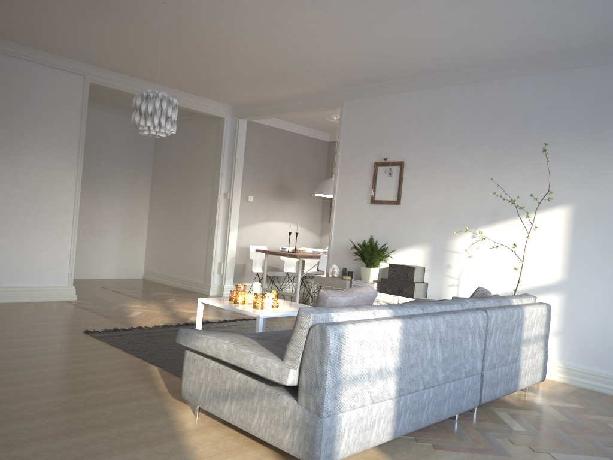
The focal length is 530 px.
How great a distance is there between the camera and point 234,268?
8.10 metres

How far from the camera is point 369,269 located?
5650 millimetres

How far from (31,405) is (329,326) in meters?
1.81

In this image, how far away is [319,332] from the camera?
226 cm

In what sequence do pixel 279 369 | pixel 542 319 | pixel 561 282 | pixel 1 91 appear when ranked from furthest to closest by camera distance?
1. pixel 1 91
2. pixel 561 282
3. pixel 542 319
4. pixel 279 369

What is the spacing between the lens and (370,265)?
224 inches

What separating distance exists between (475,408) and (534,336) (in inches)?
30.9

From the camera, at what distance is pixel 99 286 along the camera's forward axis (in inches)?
304

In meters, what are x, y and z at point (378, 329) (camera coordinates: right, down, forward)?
(0.33, 0.42, 2.47)

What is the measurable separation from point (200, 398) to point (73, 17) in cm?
371

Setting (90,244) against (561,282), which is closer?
(561,282)

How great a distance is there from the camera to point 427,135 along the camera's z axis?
218 inches

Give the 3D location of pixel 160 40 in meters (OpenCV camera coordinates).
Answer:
(-1.41, -1.91, 5.13)

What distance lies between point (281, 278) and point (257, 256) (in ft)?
3.15

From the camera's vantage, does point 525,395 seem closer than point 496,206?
Yes

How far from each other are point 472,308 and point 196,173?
18.8 ft

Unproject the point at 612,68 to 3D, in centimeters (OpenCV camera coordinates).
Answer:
(250, -139, 435)

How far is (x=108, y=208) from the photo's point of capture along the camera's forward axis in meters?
8.66

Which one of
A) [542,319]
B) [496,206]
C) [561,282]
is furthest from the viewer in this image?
[496,206]

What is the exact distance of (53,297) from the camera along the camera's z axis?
617 cm

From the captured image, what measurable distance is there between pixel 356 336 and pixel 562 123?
131 inches

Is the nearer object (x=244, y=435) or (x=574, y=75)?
(x=244, y=435)

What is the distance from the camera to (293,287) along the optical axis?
8974mm
